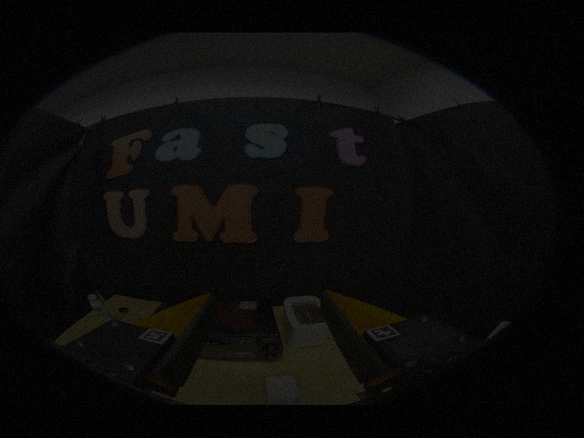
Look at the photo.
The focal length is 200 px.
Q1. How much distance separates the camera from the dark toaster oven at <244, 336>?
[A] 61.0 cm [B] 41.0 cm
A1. B

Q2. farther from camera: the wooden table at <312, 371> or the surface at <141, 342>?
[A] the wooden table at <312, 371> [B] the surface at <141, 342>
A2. A

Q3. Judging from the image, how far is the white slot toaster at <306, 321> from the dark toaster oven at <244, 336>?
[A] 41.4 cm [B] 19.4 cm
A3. B

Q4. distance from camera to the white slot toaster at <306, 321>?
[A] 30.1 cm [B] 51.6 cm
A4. B

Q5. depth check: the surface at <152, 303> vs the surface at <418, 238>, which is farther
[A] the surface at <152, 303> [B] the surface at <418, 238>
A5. B

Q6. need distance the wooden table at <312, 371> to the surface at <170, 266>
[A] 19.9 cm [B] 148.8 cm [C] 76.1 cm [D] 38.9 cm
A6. C

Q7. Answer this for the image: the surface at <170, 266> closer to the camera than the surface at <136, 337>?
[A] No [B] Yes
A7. A

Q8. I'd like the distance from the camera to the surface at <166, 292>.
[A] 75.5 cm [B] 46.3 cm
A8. A

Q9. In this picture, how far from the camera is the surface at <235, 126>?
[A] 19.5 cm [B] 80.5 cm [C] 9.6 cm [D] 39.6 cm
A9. B

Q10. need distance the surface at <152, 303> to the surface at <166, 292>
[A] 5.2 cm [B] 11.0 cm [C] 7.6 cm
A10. B

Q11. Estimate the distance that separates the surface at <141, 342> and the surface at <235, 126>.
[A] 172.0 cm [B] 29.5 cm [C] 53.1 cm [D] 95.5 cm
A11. D

